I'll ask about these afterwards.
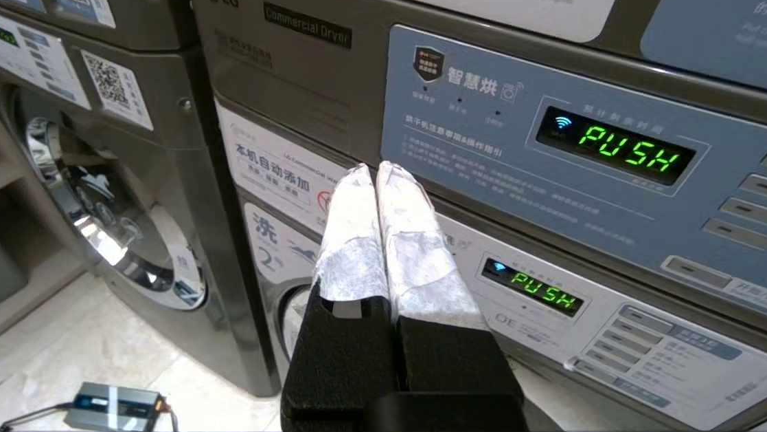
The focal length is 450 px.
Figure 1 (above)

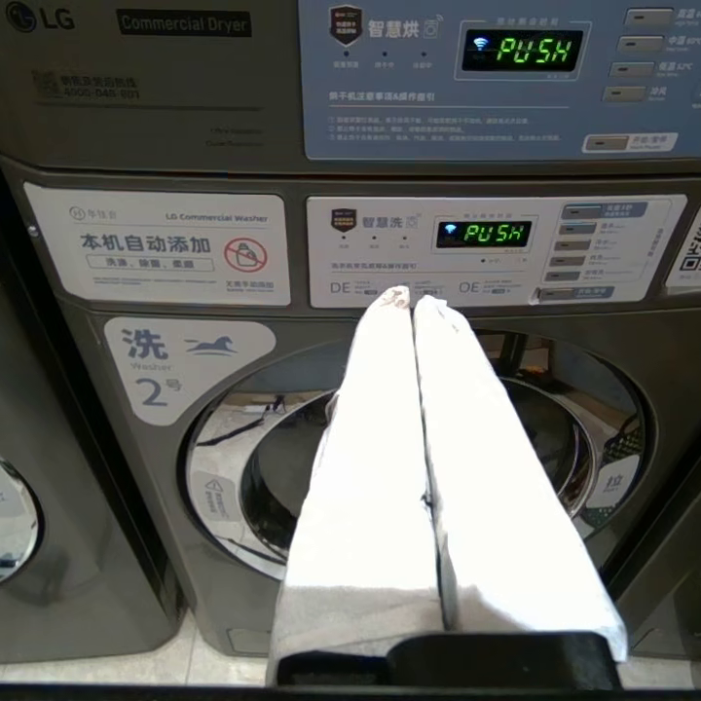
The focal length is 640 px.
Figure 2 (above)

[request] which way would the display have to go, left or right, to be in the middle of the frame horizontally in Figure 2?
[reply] Left.
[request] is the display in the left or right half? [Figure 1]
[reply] Right.
